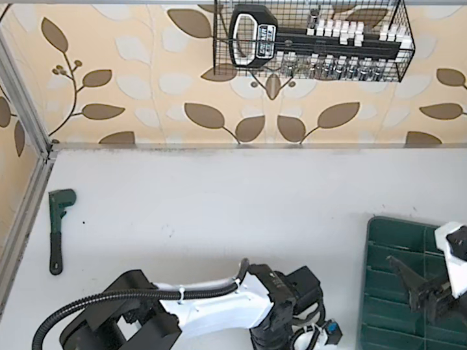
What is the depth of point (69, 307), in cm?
45.2
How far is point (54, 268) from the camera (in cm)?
100.3
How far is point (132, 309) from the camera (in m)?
0.526
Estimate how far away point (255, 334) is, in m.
0.743
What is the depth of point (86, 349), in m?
0.501
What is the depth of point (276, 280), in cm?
67.8
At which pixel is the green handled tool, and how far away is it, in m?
(55, 232), 1.053 m
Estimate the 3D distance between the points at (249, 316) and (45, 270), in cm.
57.1
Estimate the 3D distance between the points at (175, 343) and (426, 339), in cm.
52.8
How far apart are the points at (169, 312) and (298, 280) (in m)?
0.287
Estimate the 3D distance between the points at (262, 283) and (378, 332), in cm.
31.3
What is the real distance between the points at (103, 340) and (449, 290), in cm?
41.7
